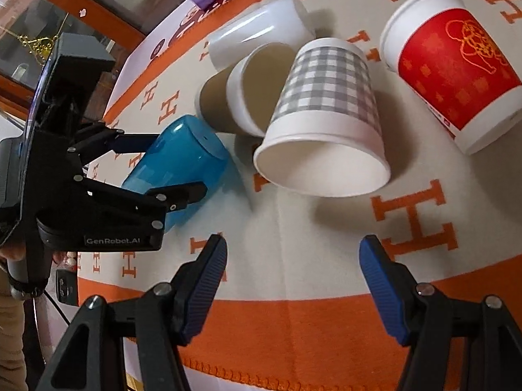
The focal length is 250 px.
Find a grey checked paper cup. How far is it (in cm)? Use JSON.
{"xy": [316, 110], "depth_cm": 11.1}
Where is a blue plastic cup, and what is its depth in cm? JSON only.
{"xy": [187, 153], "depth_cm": 18.4}
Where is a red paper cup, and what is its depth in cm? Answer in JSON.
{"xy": [437, 47], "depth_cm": 9.6}
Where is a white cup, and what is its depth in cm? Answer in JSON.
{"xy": [281, 21], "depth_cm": 17.7}
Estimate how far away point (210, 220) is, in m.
0.22
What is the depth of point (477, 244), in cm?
11.0
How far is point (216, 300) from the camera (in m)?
0.19
